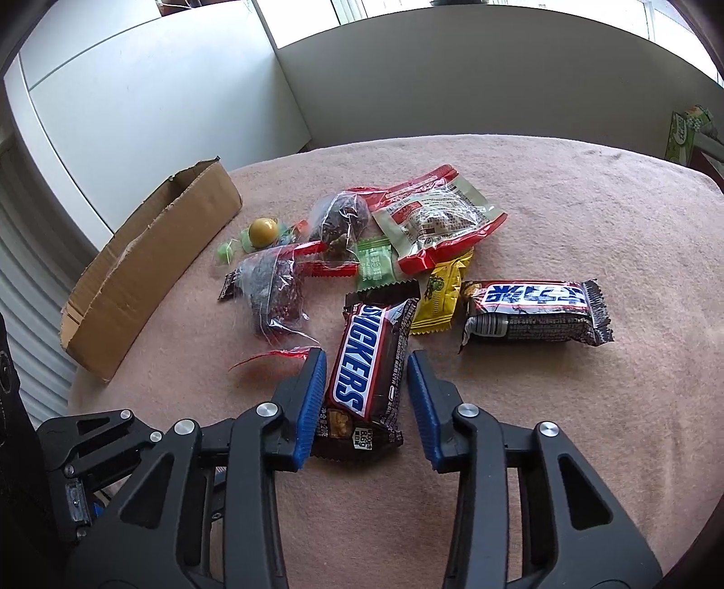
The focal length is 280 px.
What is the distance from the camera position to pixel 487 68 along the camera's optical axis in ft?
1.506

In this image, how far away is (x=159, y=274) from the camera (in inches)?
8.49

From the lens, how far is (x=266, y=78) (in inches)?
21.71

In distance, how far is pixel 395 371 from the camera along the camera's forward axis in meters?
0.111

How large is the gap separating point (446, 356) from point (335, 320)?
6.4cm

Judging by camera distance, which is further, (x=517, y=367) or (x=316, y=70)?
(x=316, y=70)

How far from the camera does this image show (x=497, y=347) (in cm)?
11.7

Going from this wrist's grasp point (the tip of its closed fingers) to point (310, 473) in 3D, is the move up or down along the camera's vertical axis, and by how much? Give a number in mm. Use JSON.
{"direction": "down", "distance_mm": 47}

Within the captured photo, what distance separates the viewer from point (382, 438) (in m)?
0.097

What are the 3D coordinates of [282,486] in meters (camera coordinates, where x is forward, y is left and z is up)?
(0.100, 0.037, -0.093)

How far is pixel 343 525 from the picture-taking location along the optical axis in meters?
0.084

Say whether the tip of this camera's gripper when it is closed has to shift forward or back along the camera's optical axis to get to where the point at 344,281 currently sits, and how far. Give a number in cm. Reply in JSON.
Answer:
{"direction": "forward", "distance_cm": 4.3}

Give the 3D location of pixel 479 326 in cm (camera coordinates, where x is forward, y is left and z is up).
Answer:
(11.1, -5.0, -1.7)

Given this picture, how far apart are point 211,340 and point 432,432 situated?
15.9cm

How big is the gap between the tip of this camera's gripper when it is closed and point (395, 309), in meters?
0.029

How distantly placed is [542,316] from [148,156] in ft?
1.844

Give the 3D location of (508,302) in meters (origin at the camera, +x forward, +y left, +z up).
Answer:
(0.109, -0.063, -0.007)

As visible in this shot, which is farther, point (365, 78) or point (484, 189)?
point (365, 78)

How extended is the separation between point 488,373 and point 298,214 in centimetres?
20.0

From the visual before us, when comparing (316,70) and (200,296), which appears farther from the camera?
(316,70)

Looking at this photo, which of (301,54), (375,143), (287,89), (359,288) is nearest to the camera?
(359,288)

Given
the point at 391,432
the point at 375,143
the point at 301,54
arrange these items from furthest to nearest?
1. the point at 301,54
2. the point at 375,143
3. the point at 391,432

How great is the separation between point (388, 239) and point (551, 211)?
12.0cm

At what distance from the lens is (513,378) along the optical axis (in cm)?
10.5

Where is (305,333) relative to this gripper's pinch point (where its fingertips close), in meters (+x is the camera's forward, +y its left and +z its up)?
(0.024, 0.034, 0.010)

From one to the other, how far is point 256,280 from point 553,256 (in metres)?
0.174

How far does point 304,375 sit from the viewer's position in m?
0.098
